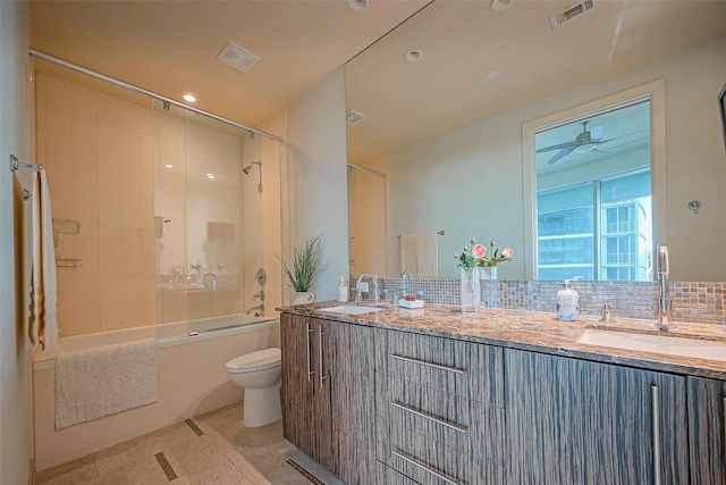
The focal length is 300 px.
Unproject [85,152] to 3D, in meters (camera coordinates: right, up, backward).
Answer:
(-2.43, 0.78, -2.65)

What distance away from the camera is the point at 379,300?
87.6 inches

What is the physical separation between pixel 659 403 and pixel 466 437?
58 cm

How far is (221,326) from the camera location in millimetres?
2676

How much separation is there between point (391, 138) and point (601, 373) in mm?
1827

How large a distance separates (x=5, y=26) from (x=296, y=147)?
197cm

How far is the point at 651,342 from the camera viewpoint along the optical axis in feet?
3.62

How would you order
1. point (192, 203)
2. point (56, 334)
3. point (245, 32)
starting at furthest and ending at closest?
point (192, 203) → point (245, 32) → point (56, 334)

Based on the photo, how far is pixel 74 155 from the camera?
259cm

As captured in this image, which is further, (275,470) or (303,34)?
(303,34)

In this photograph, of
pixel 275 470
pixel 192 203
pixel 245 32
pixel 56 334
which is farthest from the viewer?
pixel 192 203

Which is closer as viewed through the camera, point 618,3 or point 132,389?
point 618,3

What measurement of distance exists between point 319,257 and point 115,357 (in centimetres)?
155

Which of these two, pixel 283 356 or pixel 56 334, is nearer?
pixel 56 334

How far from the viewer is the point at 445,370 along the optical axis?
116 cm

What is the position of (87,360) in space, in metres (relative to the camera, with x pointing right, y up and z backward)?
(-1.76, -0.75, -1.94)

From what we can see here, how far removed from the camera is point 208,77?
2.49 m

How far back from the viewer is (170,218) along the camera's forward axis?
9.53 feet

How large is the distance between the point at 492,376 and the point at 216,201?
2.82 metres

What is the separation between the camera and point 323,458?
1641mm

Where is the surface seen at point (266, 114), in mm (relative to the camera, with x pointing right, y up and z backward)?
(-1010, 1335, -3154)

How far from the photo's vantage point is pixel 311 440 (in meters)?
1.72

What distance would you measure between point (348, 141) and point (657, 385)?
217 centimetres
